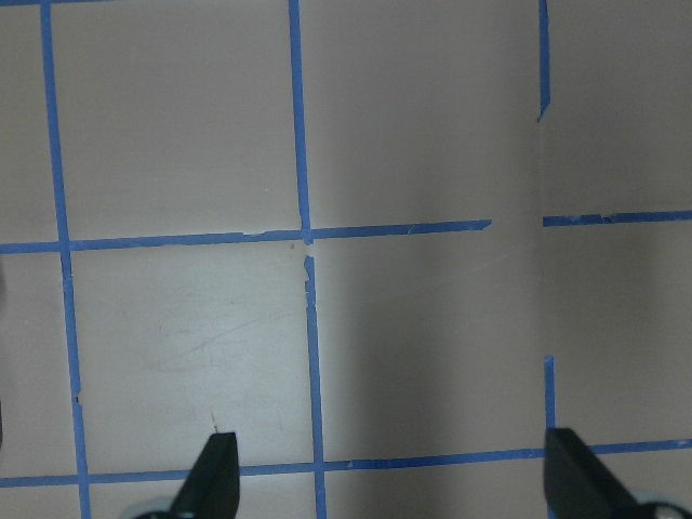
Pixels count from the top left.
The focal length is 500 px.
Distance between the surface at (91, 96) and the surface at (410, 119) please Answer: 0.313 metres
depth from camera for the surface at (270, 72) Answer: 0.491 metres
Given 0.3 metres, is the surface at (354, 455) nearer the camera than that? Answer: no
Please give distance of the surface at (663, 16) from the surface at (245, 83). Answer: 0.419 metres
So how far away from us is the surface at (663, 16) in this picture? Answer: 0.494 metres
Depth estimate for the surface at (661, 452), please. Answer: 0.523 metres
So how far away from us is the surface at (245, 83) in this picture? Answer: 0.491 metres
